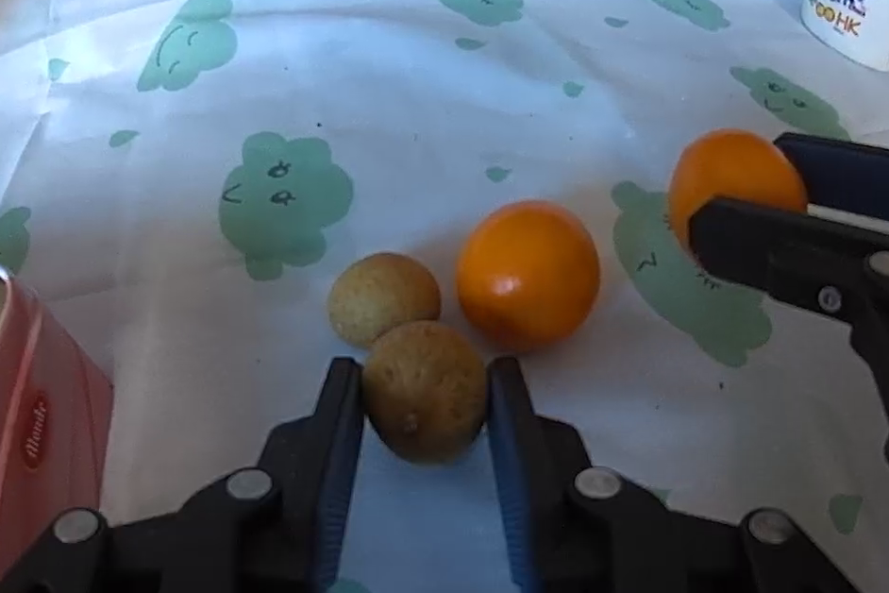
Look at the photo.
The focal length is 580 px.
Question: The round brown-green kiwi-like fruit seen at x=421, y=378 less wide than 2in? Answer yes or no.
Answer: Yes

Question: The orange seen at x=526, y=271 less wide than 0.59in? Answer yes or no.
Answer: No

